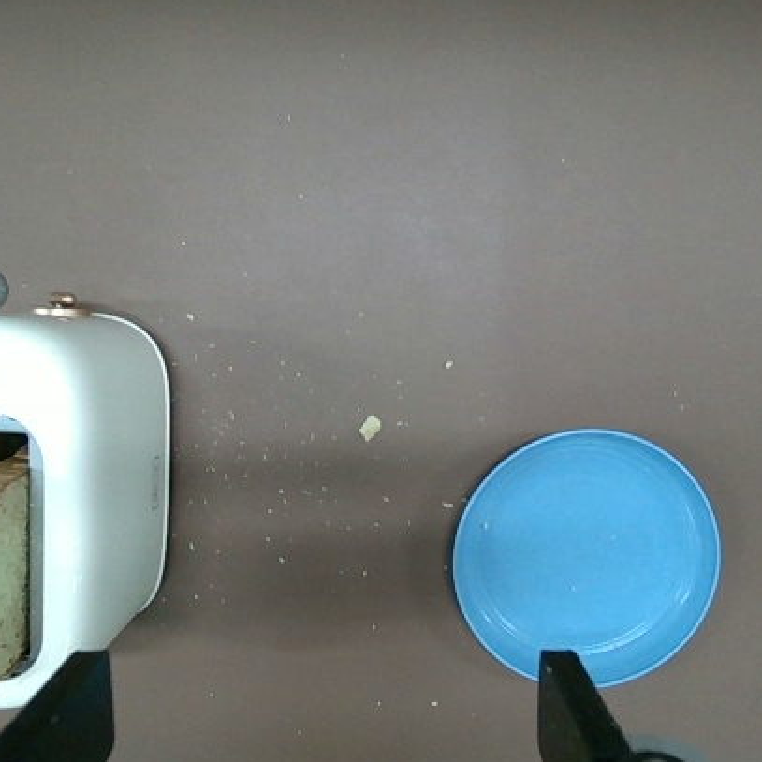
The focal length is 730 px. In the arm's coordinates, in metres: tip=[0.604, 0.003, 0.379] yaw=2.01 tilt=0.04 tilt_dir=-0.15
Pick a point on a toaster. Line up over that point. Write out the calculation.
Toaster: at (49, 478)
Going straight down, the gripper lands at: (371, 413)
Gap right in the image ≈ -0.170 m
Gap up in the image ≈ -0.009 m
Image right, in the arm's axes = (cos(yaw), sin(yaw)) = (cos(2.01), sin(2.01)) = (-0.425, 0.905)
Image up, in the arm's axes = (-sin(yaw), cos(yaw)) = (-0.905, -0.425)
Move = gap right * image right + gap up * image up = -0.170 * (-0.425, 0.905) + (-0.009) * (-0.905, -0.425) = (0.080, -0.150) m
New position = tip + move = (0.604, 0.003) + (0.080, -0.150) = (0.684, -0.147) m
Length of the move = sqrt(0.080^2 + (-0.150)^2) = 0.170 m
Already lined up (within 0.02 m)? 0.170 >= 0.02, so no
